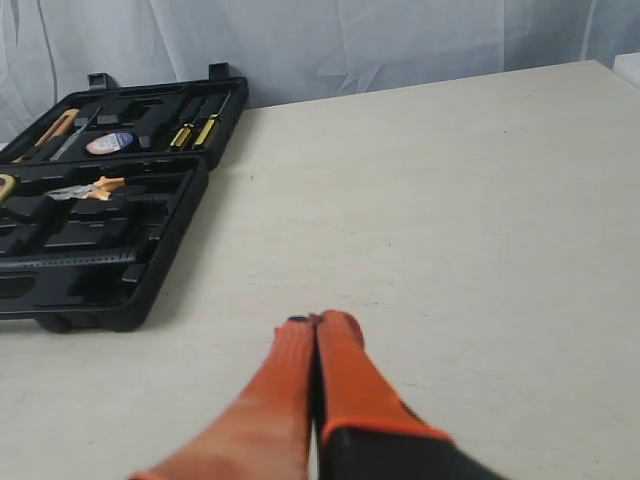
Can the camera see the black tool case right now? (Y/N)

Y

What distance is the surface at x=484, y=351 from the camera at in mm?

308 mm

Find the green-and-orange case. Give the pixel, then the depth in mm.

can't see any green-and-orange case

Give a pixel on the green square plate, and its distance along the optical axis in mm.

not in frame

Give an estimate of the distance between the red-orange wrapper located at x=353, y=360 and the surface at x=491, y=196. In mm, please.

red-orange wrapper not visible

